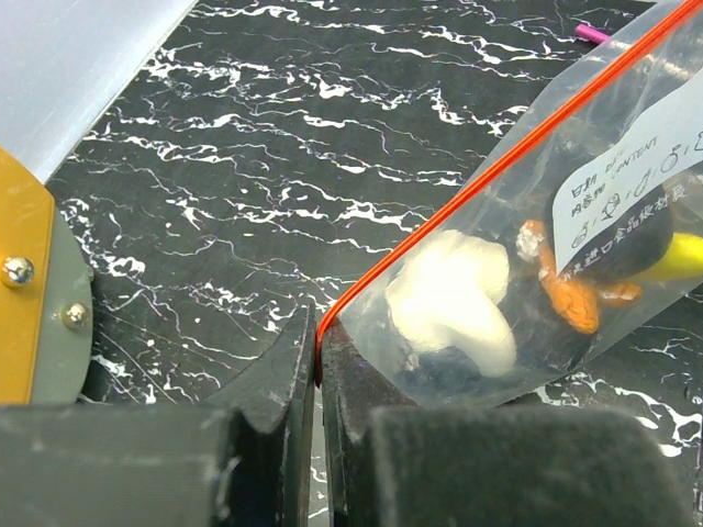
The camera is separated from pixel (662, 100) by 19.4cm.
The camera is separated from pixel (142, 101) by 61.4cm.
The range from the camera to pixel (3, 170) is 35.6cm.
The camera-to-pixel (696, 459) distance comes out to 34.4cm.
